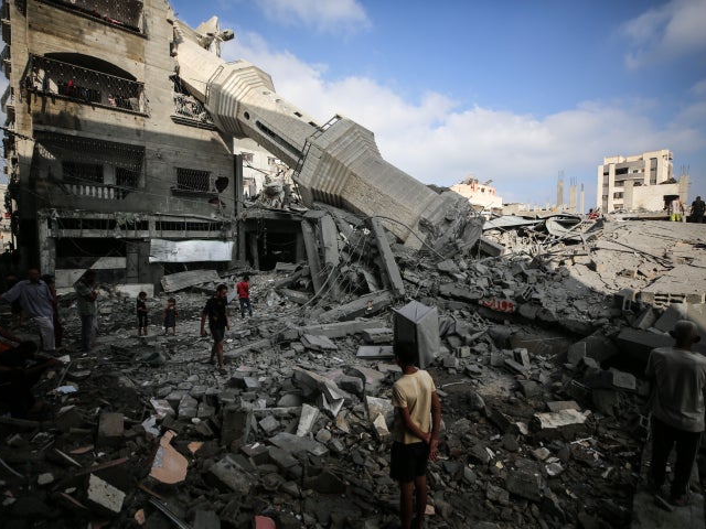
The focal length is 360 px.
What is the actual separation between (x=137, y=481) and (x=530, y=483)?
3.53 m

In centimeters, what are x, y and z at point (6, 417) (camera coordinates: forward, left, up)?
(374, 345, -152)

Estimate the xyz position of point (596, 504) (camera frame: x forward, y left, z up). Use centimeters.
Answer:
(328, -224, -221)

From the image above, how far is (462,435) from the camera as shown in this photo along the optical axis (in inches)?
166

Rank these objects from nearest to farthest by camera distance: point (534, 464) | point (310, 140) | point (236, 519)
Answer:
1. point (236, 519)
2. point (534, 464)
3. point (310, 140)

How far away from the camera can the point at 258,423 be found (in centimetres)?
428

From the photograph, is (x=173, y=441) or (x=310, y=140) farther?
(x=310, y=140)

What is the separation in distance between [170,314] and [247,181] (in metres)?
23.1

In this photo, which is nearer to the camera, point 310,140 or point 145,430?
point 145,430

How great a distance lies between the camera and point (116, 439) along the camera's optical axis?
3.71 meters

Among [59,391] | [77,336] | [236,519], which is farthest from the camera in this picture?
[77,336]

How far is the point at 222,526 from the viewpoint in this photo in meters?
2.91

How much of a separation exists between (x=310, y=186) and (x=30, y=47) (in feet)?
37.5

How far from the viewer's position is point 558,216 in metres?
15.3

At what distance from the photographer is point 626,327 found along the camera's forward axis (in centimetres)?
613

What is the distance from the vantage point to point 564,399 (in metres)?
5.01

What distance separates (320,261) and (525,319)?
6.44 m

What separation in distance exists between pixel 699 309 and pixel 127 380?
921cm

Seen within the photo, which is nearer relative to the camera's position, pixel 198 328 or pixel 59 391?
pixel 59 391

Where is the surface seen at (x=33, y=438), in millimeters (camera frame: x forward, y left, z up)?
(3765, 3206, -1746)

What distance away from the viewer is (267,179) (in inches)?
950

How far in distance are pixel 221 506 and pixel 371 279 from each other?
7.51 metres

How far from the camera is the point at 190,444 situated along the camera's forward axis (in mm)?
3823
